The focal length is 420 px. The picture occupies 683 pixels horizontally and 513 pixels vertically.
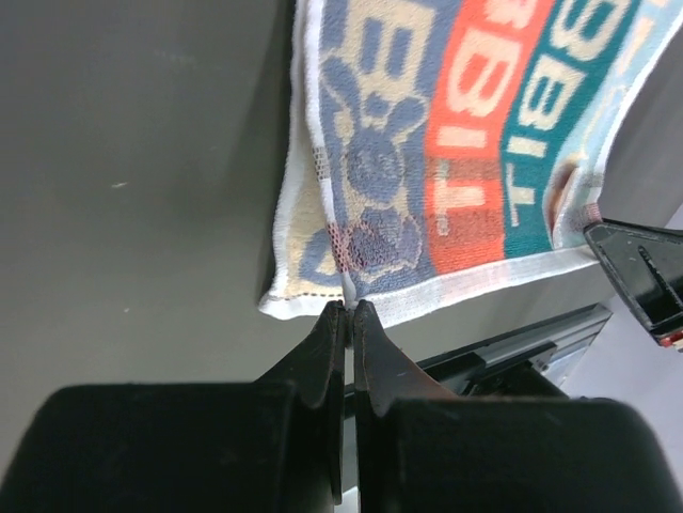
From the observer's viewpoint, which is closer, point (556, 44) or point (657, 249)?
point (556, 44)

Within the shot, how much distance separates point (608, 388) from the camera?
71.4 centimetres

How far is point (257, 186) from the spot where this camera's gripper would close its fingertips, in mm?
60

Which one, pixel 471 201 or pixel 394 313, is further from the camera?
pixel 471 201

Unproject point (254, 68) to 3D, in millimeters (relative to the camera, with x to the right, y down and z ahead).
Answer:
(-30, -62, 136)

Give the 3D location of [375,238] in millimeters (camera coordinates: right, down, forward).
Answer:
(12, -8, 184)

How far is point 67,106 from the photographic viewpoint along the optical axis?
113 millimetres

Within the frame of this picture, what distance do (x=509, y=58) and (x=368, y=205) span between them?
0.097m

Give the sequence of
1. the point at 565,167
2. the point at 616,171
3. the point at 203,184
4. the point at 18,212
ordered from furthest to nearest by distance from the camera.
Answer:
the point at 616,171, the point at 565,167, the point at 203,184, the point at 18,212

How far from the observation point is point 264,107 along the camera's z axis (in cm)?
14.6

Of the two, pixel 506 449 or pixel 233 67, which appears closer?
pixel 506 449

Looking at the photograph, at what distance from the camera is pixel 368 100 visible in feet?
0.526

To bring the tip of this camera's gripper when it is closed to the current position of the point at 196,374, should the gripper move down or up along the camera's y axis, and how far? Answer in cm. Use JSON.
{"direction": "down", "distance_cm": 3.8}

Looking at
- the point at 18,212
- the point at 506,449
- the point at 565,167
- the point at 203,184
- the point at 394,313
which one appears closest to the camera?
the point at 506,449

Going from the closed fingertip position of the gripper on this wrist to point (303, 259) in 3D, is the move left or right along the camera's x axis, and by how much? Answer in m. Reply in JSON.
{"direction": "left", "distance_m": 0.020}

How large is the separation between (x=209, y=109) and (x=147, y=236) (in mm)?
50

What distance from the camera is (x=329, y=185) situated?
16.2cm

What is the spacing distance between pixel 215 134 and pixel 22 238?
0.217ft

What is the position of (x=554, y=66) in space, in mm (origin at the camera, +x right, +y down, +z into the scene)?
(108, -99, 214)

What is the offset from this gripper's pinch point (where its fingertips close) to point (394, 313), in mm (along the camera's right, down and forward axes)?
(21, 7, 42)

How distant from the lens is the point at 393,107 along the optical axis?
6.65 inches

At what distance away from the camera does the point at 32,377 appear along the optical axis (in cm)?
15.1

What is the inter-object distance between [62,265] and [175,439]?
13.2cm

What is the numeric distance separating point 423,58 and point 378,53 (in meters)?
0.023

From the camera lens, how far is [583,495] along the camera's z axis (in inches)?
1.13

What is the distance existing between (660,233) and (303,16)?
0.902 feet

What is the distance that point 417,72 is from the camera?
0.167 meters
